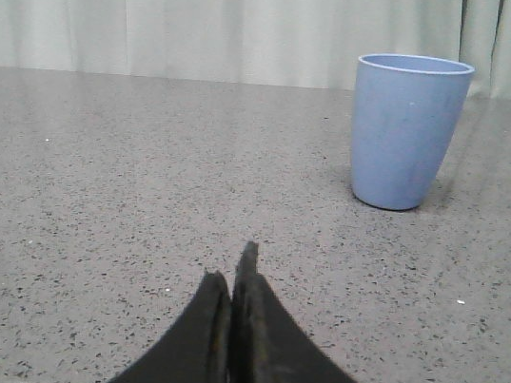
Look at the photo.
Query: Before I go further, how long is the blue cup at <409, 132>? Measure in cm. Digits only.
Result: 12.2
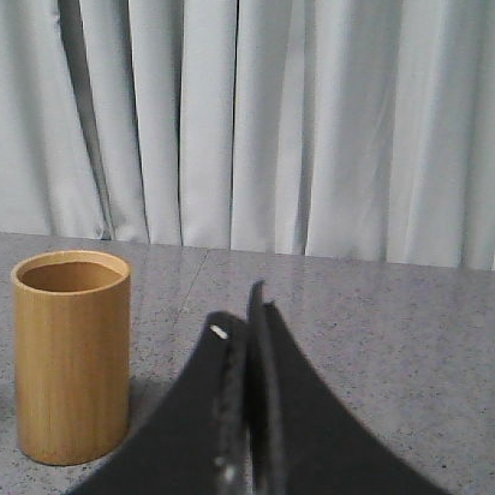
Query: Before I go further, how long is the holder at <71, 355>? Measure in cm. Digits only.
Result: 15.1
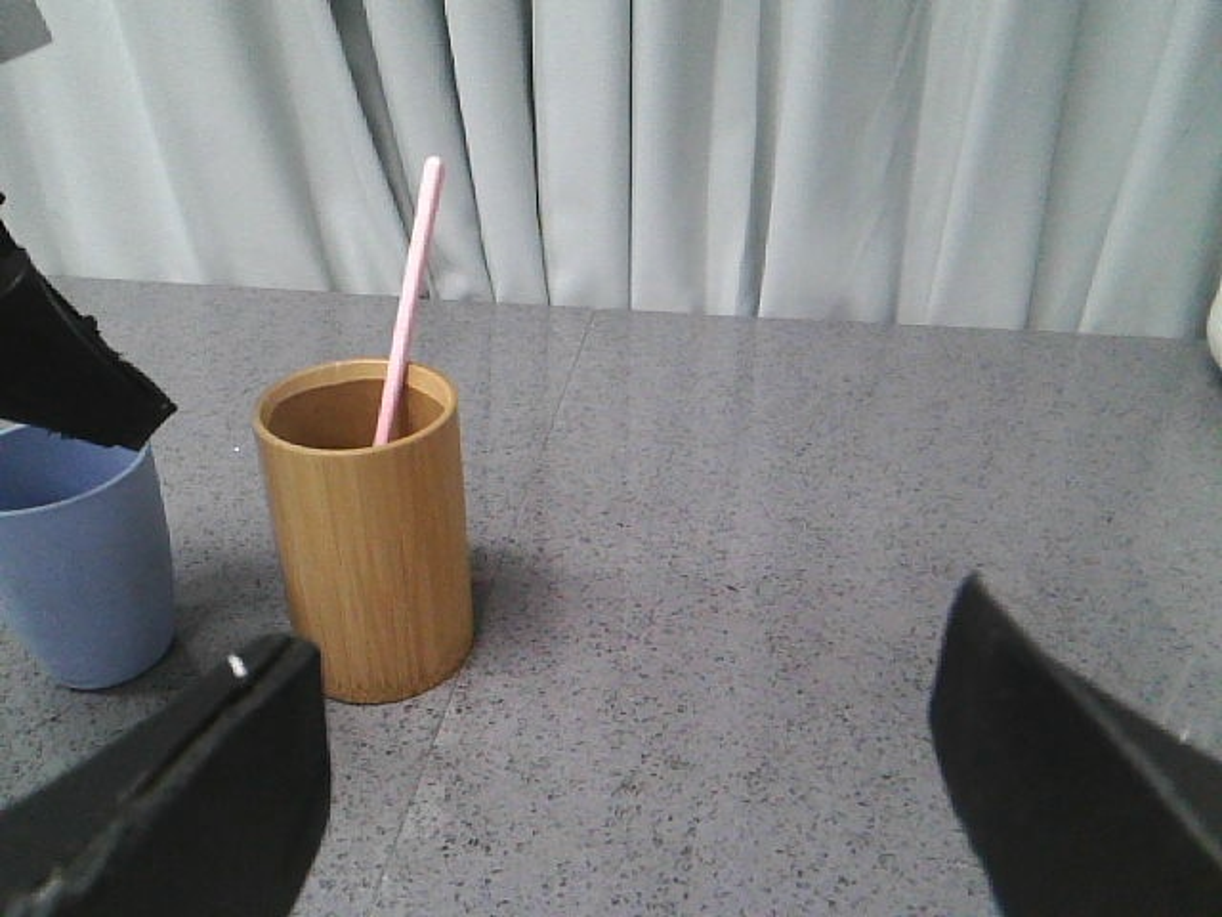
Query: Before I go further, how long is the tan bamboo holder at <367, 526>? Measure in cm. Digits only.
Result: 14.9
